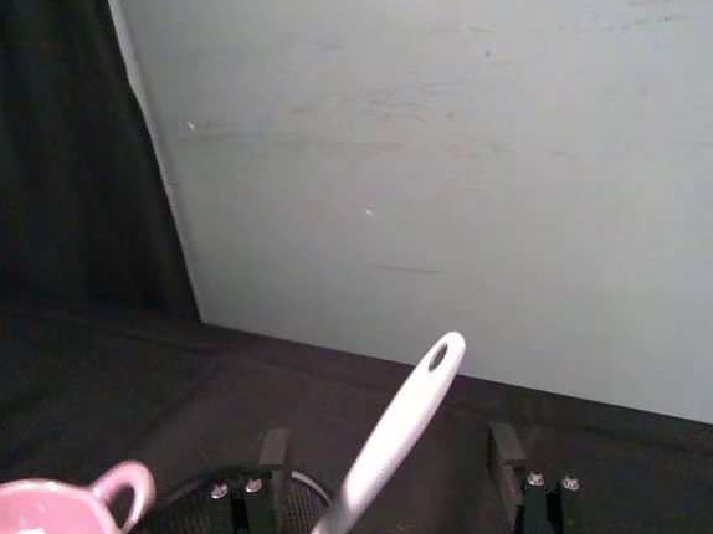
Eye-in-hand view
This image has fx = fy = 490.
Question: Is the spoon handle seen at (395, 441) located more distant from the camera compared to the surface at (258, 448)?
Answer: no

